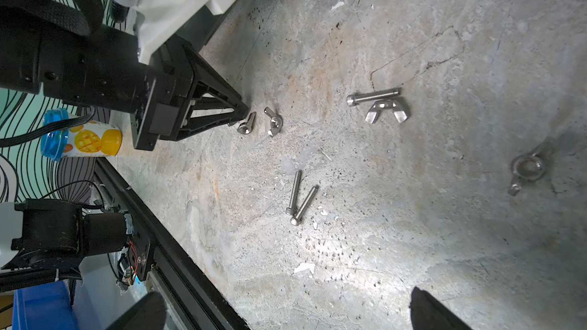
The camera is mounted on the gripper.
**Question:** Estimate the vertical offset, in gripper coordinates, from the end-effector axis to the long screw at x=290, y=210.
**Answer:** 39 millimeters down

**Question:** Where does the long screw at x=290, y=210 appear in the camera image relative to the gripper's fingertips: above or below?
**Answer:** Above

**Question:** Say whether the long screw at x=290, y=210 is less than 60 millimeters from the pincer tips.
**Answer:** No

